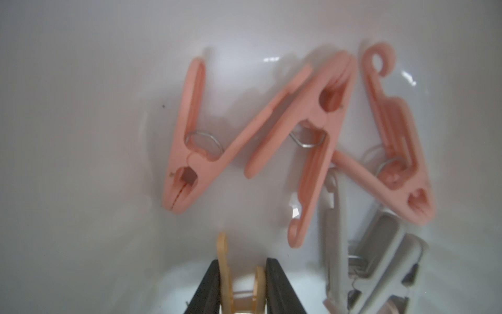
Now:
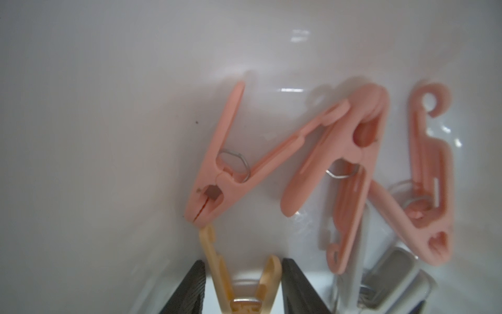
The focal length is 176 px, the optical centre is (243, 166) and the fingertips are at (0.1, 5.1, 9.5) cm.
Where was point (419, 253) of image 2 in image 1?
[401, 214]
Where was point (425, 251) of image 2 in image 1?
[405, 211]
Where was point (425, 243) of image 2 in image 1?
[404, 203]
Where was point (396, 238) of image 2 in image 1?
[381, 204]
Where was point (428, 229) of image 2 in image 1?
[404, 189]
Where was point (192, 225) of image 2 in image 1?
[172, 214]
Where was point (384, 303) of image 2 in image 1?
[376, 271]
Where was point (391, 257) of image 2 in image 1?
[378, 223]
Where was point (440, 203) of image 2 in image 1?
[412, 160]
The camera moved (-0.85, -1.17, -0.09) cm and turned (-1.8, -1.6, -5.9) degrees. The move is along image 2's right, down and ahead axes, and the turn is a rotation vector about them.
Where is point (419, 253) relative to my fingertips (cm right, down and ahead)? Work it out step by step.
In image 1: (401, 214)
Lens distortion: small, but non-square pixels can throw off triangulation
Depth: about 8.2 cm
Right of the camera: about 8.3 cm
Down from the camera: about 3.8 cm
Offset = (right, down, depth) - fingertips = (8.3, 3.8, 8.2) - (0.1, 5.1, 9.5) = (8.2, -1.3, -1.3) cm
Would closing now pinch that exact spot? no
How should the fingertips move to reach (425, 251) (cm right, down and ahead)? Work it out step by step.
In image 1: (405, 211)
Lens distortion: small, but non-square pixels can throw off triangulation
Depth: about 8.0 cm
Right of the camera: about 8.4 cm
Down from the camera: about 3.6 cm
Offset = (right, down, depth) - fingertips = (8.4, 3.6, 8.0) - (0.1, 5.1, 9.5) = (8.3, -1.5, -1.5) cm
Would closing now pinch that exact spot? no
